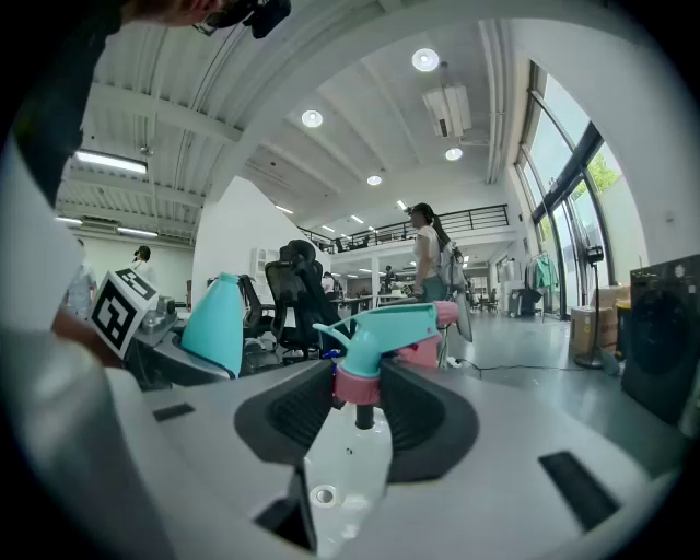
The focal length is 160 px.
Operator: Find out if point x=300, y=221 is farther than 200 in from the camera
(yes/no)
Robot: Yes
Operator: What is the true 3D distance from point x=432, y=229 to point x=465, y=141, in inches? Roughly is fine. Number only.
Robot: 195
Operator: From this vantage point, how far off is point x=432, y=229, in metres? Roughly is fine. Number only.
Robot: 1.28
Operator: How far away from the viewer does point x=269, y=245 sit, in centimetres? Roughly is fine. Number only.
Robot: 385
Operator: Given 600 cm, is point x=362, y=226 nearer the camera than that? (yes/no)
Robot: No
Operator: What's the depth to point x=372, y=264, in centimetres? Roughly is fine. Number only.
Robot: 674
